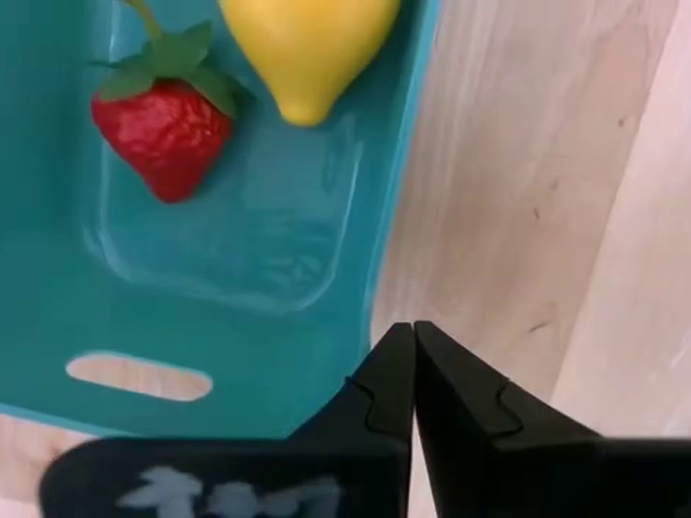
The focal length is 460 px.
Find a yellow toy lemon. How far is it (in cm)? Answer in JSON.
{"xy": [310, 41], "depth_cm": 9.7}
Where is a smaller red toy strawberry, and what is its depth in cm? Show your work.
Pixel: (163, 102)
Edges: (140, 172), (188, 29)
Apparent size = sqrt((188 - 140)^2 + (172 - 29)^2) = 151 px
True size: about 4.0 cm
Depth = focal length * true size / apparent size = 460 * 4.0 / 151 = 12.2 cm
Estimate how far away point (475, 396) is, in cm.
6.7
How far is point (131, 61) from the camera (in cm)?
12.0
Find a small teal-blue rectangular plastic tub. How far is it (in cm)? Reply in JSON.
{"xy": [216, 285], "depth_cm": 14.3}
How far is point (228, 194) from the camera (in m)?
0.137
